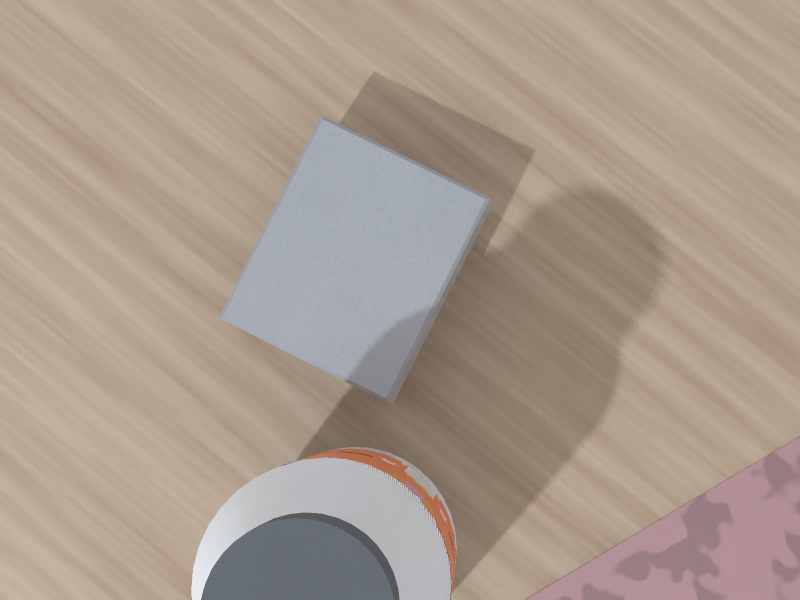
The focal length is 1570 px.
**Can I get the width of the block, in centimeters?**
4.1 centimeters.

